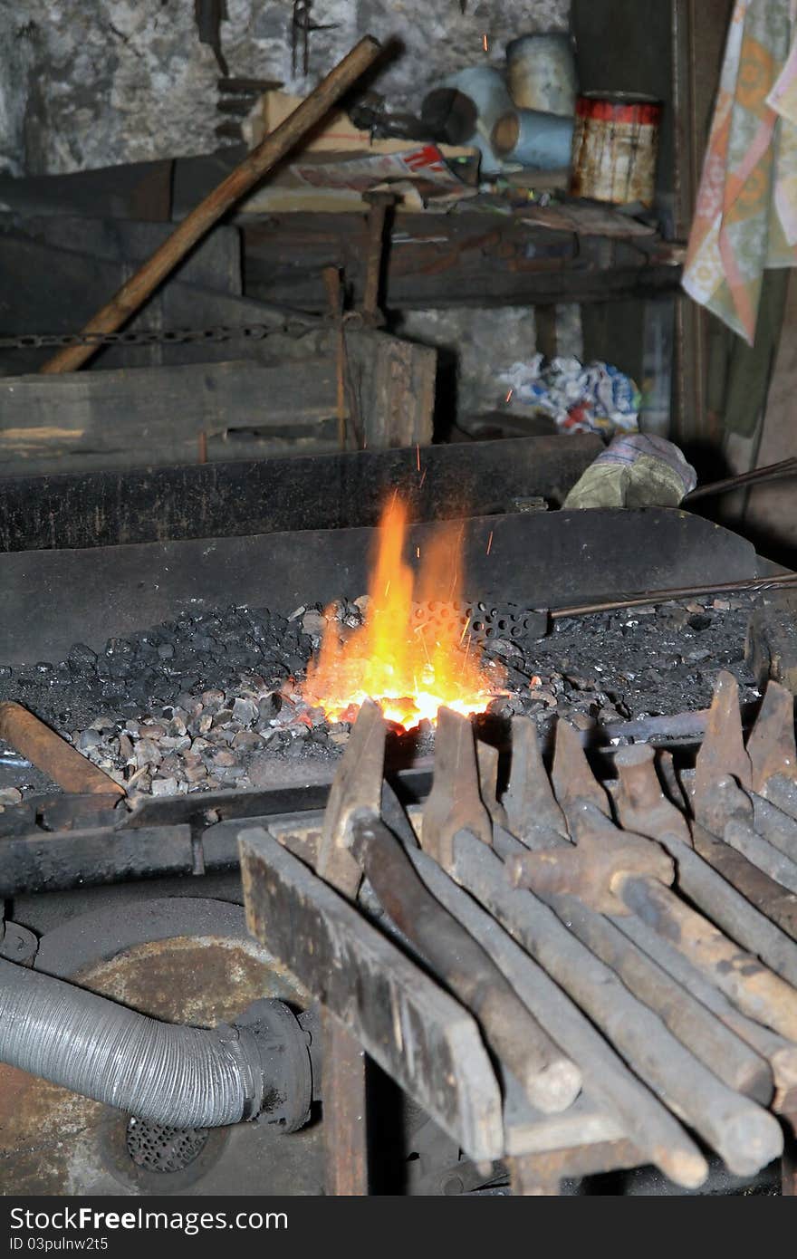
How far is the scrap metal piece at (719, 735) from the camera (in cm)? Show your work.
Endpoints: (725, 671), (695, 800)
Real span ≈ 19.7 cm
Span in pixels = √((725 − 695)² + (800 − 671)²) = 132 px
Focal length ≈ 1360 px
Distance = focal length × real span ÷ span in pixels = 1360 × 19.7 ÷ 132 = 203.0 cm
